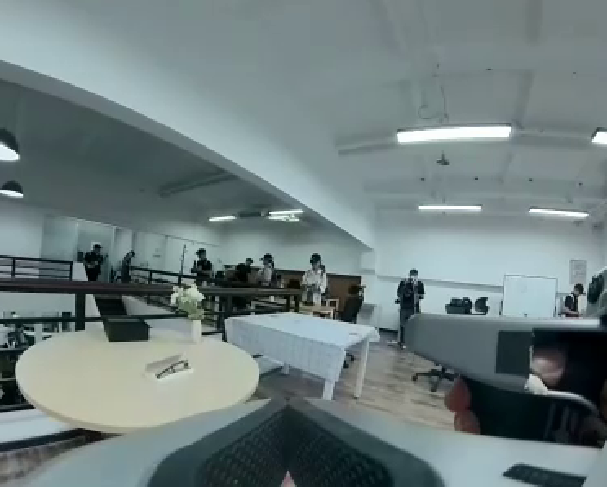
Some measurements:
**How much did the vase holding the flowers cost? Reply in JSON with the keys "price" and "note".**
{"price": null, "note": "The photo can't show what the vase cost."}

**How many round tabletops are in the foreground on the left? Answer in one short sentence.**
There is one round tabletop in the left foreground.

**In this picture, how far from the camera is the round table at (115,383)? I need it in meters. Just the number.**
0.56

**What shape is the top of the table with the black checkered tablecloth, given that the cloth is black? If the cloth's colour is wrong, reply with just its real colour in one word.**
White

